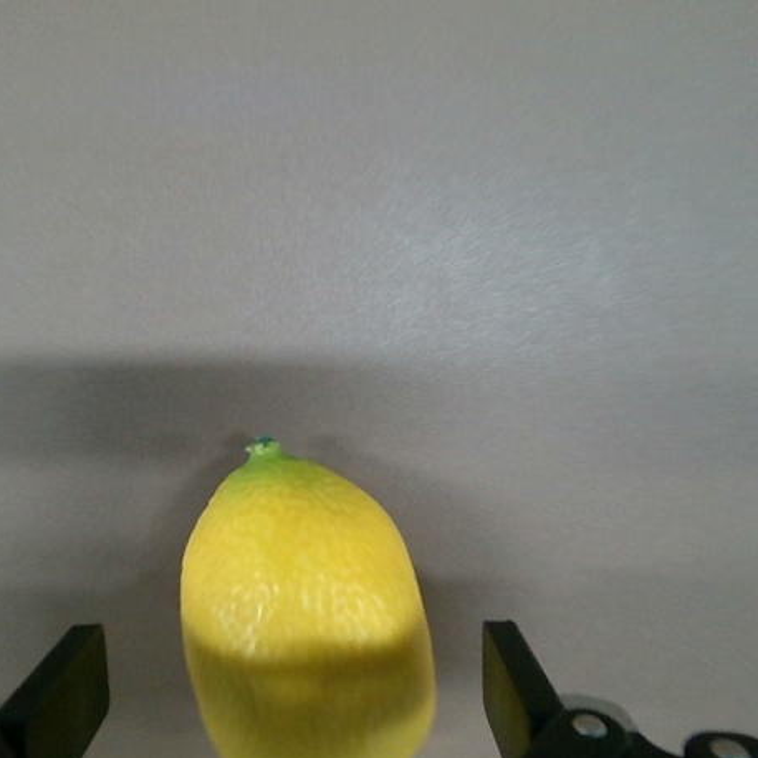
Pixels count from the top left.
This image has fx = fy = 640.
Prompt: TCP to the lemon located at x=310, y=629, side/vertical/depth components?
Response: right: 0.5 cm, up: 1.5 cm, back: 2.9 cm

